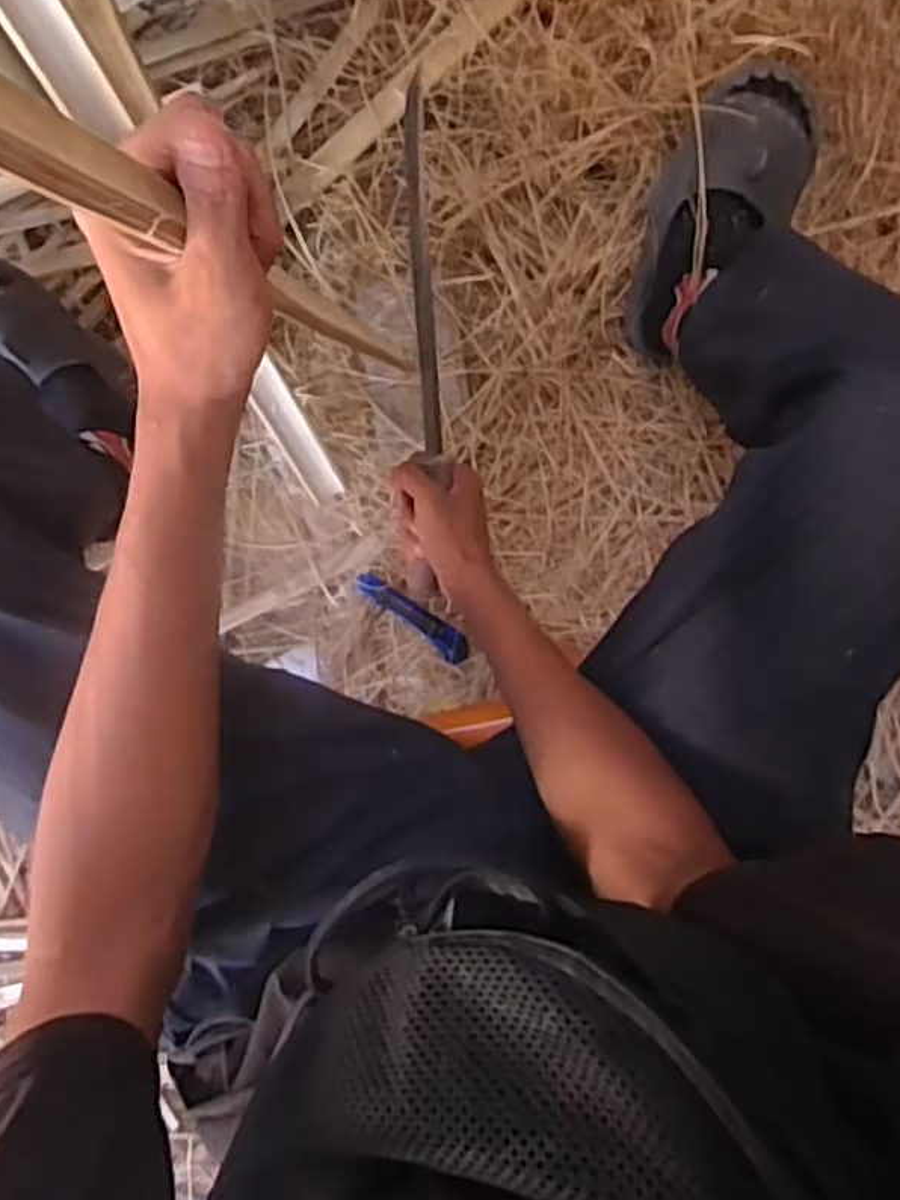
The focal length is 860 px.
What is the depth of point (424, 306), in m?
0.67
